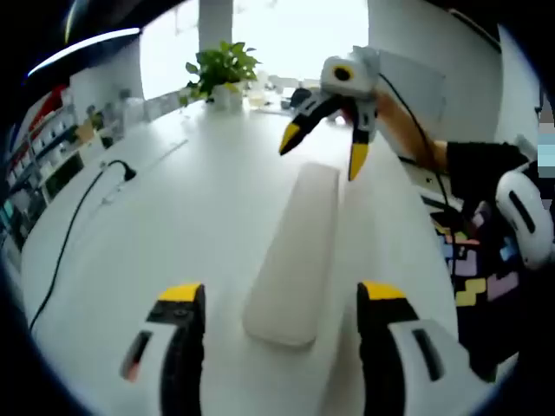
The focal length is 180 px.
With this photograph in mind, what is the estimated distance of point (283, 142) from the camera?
23.4cm

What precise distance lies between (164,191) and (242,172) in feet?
0.468

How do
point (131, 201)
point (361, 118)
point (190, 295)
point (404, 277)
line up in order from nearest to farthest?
point (190, 295) → point (404, 277) → point (361, 118) → point (131, 201)

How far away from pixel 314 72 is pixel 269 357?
8.239ft

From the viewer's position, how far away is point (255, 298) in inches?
5.46

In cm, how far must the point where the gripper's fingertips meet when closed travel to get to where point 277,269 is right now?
3.9

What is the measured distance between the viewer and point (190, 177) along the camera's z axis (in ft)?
0.964

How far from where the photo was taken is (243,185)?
10.66 inches

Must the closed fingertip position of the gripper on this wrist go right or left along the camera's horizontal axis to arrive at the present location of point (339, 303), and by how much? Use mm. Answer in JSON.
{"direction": "right", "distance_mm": 53}

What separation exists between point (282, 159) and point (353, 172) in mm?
169

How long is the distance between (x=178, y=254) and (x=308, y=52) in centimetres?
248.9

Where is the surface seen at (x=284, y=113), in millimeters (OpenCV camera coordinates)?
(9, -357, 637)

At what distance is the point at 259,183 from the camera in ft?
0.904

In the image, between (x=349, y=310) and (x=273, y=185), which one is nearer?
(x=349, y=310)

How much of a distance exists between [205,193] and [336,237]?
0.194m

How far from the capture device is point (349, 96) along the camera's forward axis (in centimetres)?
21.6

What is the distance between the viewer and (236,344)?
0.361 feet

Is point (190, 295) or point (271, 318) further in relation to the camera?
point (271, 318)

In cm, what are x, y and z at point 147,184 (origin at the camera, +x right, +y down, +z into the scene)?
(-26.4, -4.2, 28.2)

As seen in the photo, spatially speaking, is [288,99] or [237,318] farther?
[288,99]

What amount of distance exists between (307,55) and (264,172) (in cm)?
230.6

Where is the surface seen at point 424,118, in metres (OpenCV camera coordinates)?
(1.926, -1.182, 1.674)

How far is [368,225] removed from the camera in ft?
0.684

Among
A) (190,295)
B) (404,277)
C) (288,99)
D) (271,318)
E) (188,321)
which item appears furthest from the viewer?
(288,99)

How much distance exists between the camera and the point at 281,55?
5.721 ft

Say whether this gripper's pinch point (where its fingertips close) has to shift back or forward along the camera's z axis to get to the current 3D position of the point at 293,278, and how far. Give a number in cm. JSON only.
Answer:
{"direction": "forward", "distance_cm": 3.1}

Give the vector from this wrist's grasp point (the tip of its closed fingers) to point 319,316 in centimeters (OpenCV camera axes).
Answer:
(3.4, 4.4, 0.6)
